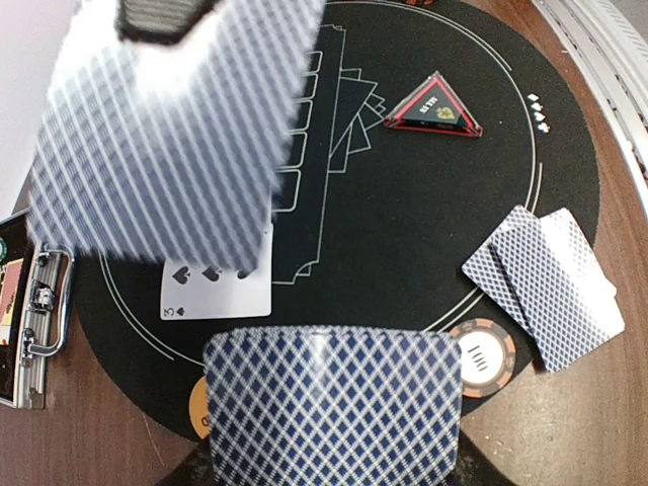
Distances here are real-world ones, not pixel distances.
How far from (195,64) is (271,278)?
0.155 meters

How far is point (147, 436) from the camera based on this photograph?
0.187 m

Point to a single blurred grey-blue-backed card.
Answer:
(172,132)

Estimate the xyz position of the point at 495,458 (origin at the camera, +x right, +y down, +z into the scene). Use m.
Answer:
(0.086, 0.109, 0.144)

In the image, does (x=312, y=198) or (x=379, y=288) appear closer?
(x=379, y=288)

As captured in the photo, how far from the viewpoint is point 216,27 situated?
63 millimetres

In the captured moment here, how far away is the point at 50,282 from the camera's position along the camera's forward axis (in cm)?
24.8

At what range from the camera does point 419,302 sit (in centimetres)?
18.3

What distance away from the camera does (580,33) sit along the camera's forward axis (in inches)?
9.45

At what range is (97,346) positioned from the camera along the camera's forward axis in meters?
0.218

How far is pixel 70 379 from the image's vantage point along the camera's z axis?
21.6 cm

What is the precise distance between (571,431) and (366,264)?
15.7 centimetres

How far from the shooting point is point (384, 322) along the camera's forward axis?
18.3 cm

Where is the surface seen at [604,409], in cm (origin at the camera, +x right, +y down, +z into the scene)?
(15.5, 8.9, 13.7)

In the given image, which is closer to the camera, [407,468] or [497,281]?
[407,468]

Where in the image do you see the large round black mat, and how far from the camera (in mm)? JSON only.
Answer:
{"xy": [435, 233], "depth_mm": 196}

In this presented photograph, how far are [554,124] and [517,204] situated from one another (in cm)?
8.4

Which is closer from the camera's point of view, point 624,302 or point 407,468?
point 407,468

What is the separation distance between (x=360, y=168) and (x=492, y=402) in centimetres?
16.6
